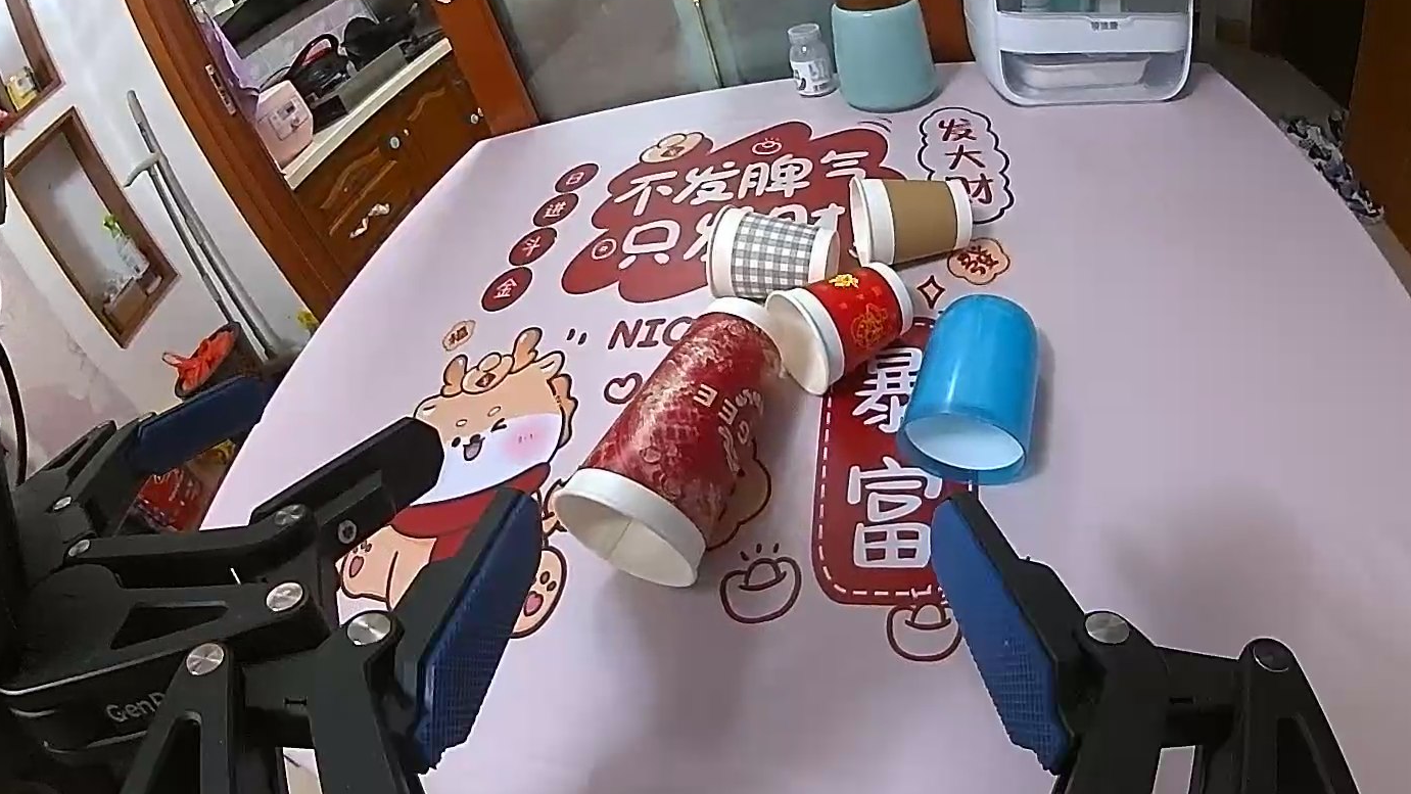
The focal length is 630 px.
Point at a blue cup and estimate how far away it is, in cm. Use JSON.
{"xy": [966, 427], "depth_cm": 32.9}
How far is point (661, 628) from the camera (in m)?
0.33
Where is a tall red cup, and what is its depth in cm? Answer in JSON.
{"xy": [648, 501], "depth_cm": 30.1}
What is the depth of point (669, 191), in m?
0.66
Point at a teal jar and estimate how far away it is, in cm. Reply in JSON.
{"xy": [881, 44], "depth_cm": 62.0}
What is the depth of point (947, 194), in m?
0.45
